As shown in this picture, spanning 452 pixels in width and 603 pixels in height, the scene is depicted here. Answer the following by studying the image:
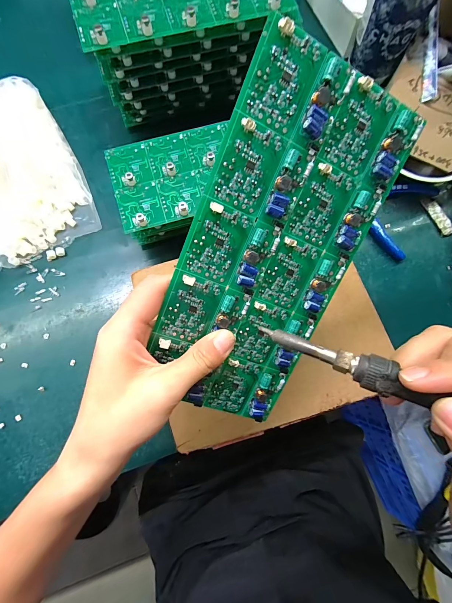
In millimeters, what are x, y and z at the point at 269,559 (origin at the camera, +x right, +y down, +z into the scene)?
(47, 278, 286)

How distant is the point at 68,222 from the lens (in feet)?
1.198

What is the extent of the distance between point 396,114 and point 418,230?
0.261m

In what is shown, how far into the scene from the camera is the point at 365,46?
39.3 cm

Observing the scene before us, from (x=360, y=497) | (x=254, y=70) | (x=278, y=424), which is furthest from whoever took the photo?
(x=360, y=497)

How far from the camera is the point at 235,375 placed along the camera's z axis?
0.657 ft

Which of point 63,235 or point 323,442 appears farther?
point 323,442

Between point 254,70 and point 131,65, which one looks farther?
point 131,65

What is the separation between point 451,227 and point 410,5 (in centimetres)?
26.0

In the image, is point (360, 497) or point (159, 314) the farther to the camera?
point (360, 497)

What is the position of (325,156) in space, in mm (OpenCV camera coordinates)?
(58, -83, 165)

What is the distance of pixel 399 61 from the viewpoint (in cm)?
40.2

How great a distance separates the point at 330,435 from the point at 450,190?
43.0 centimetres

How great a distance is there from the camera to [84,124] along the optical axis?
1.338 feet

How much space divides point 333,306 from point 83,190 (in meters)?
0.353

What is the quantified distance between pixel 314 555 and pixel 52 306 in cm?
40.5

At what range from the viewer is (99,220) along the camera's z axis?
1.209 feet

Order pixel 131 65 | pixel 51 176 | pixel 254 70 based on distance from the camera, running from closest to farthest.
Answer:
pixel 254 70 → pixel 131 65 → pixel 51 176

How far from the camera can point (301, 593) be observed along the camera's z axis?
0.240 meters

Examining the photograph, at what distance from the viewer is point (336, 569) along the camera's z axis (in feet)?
0.843

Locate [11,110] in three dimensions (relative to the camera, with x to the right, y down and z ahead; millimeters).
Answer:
(-277, -246, 373)

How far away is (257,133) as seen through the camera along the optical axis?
155 millimetres

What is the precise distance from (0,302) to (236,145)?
35.2 centimetres
